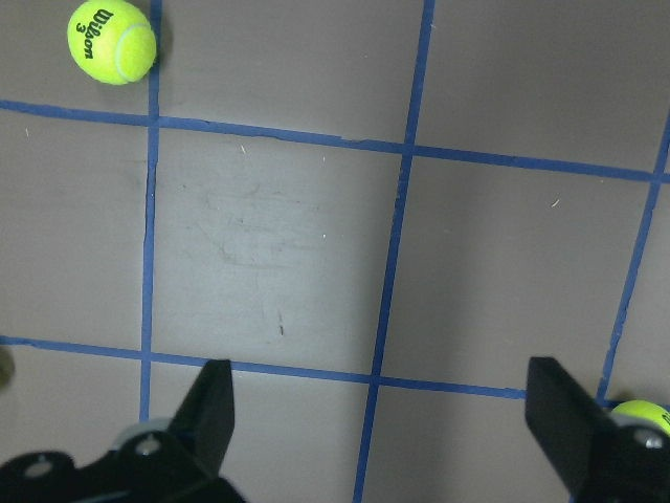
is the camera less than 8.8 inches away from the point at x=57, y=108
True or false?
False.
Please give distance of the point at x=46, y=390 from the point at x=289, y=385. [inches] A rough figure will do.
10 inches.
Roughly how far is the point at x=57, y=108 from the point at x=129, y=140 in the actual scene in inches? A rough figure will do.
3 inches.
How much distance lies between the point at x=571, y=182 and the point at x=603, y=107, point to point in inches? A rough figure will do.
3 inches.
